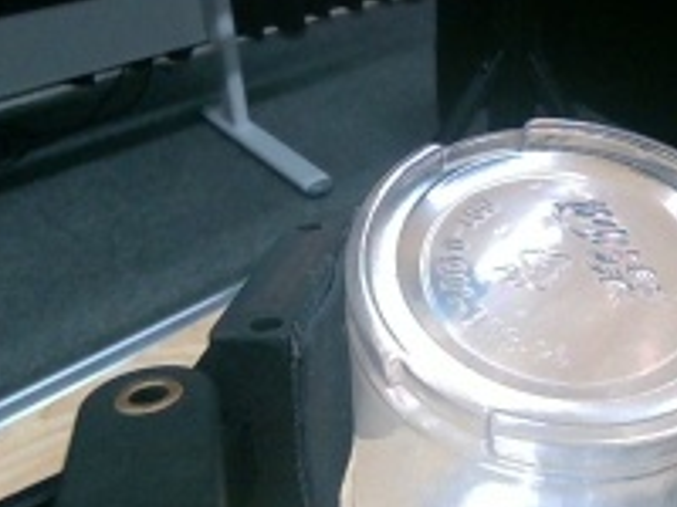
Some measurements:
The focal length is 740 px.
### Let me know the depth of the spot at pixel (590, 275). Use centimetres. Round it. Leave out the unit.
9

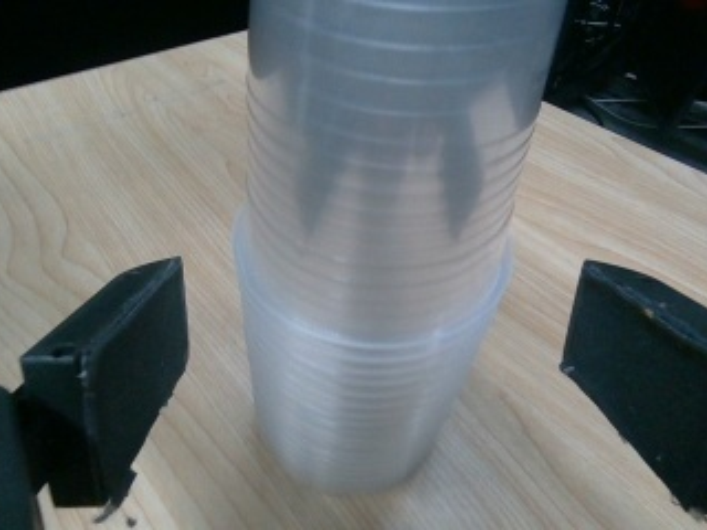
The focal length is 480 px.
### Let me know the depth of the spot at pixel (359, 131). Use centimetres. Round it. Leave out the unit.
8

